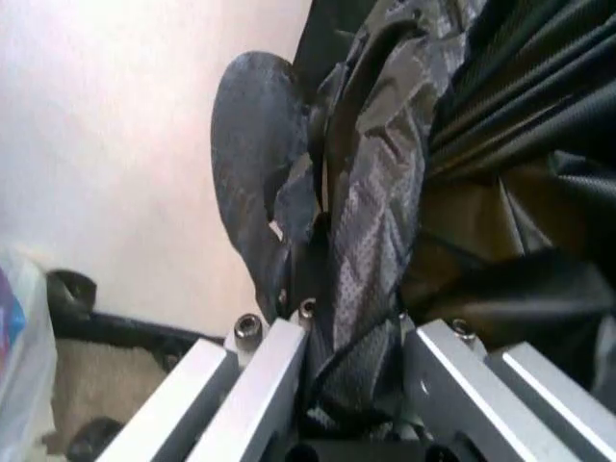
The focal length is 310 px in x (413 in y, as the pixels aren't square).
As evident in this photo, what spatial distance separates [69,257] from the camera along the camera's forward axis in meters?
0.431

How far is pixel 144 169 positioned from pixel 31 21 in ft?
0.452

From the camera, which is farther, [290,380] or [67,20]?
[67,20]

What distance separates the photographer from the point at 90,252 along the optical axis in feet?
1.401

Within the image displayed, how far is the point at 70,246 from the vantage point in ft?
1.384

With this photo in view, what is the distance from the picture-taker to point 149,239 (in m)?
0.418

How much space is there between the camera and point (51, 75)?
31.4 centimetres

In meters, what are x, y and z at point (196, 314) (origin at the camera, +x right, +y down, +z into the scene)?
(-0.172, 0.096, 0.496)

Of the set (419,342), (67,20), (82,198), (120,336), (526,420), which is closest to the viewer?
(526,420)

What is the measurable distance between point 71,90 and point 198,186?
0.474ft

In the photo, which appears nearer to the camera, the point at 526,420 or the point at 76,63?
the point at 526,420

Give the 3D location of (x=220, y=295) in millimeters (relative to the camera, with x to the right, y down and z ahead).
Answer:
(-128, 70, 477)

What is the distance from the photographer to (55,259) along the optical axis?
43.1 centimetres

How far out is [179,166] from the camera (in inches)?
14.47

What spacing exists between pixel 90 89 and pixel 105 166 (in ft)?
0.231

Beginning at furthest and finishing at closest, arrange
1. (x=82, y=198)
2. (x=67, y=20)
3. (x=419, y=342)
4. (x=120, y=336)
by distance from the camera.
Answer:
(x=120, y=336), (x=82, y=198), (x=67, y=20), (x=419, y=342)

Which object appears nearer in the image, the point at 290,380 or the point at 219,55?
the point at 290,380

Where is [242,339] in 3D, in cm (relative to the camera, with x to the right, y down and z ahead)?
(-1.8, 2.3, 9.0)

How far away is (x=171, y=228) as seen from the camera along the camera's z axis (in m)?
0.411

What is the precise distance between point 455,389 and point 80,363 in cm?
58.1

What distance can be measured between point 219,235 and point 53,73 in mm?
215

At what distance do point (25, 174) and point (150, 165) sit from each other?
151 millimetres

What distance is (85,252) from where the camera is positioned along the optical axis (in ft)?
1.400
